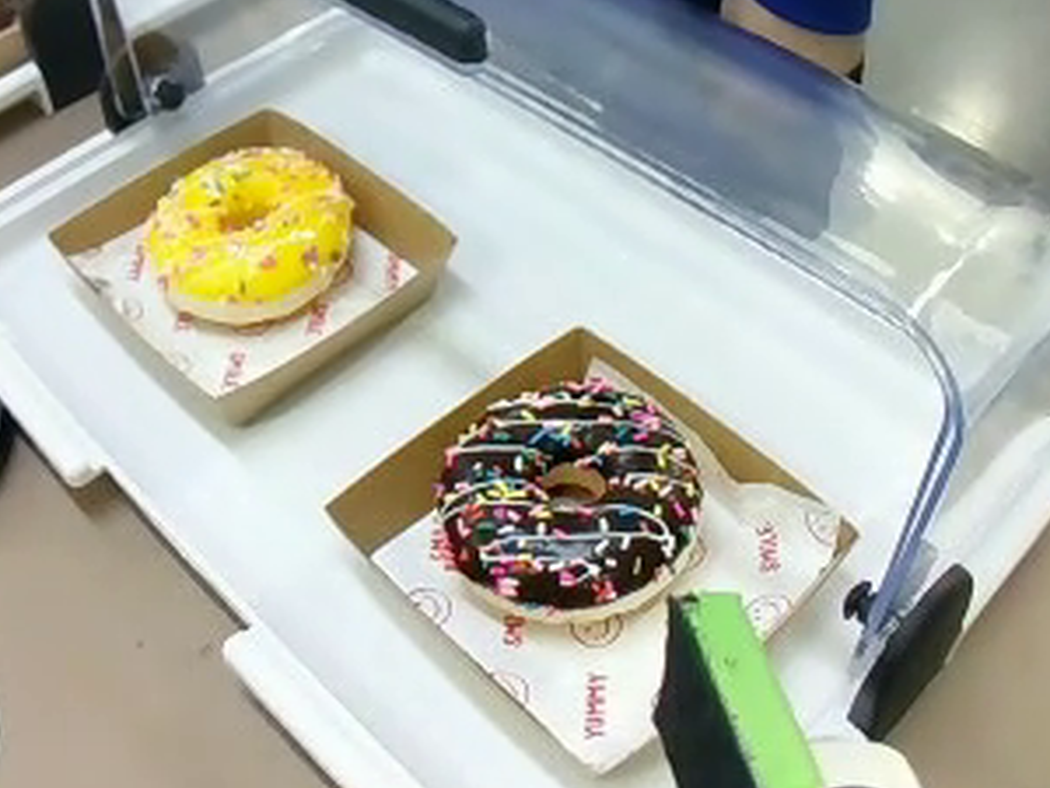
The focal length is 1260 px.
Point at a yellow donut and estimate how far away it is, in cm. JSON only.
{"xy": [250, 236], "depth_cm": 54.4}
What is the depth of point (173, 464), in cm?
50.0
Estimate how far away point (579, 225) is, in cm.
58.0
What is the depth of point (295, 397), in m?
0.52
